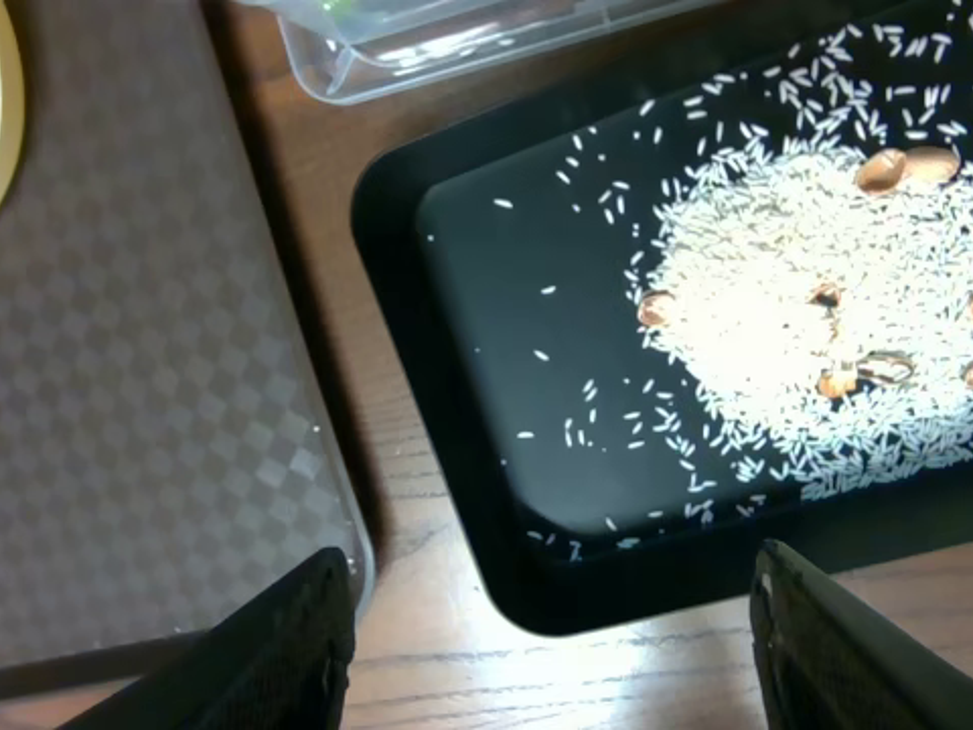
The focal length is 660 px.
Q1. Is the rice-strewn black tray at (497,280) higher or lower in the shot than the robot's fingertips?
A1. higher

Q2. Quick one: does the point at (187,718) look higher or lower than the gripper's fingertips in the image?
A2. lower

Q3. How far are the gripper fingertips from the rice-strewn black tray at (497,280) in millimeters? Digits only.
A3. 181

